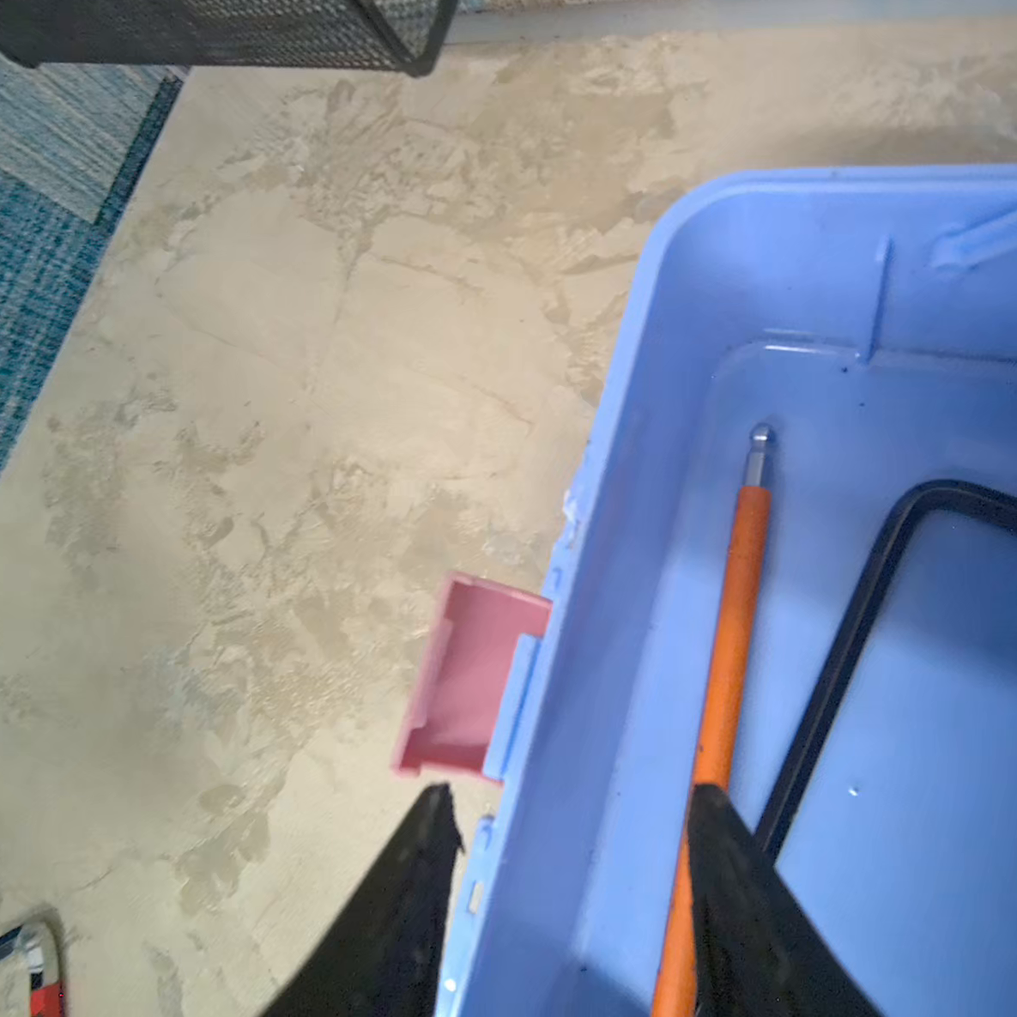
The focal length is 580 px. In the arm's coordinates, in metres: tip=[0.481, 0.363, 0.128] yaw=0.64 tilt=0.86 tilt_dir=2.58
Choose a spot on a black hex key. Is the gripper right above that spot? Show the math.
Black hex key: pixel (879, 567)
Going straight down, the gripper lands at: (691, 764)
Offset right in the picture ≈ 0.062 m
Offset up in the picture ≈ 0.053 m
Picture right, in the arm's axes = (cos(yaw), sin(yaw)) = (cos(0.64), sin(0.64)) = (0.802, 0.597)
Picture up, in the arm's axes = (-sin(yaw), cos(yaw)) = (-0.597, 0.802)
Move = offset right · picture right + offset up · picture up = 0.062 · (0.802, 0.597) + 0.053 · (-0.597, 0.802) = (0.018, 0.080) m
New position = tip + move = (0.481, 0.363) + (0.018, 0.080) = (0.499, 0.443) m
Length of the move = √(0.018² + 0.080²) = 0.082 m
Lined up (within 0.02 m)? 0.082 ≥ 0.02, so no
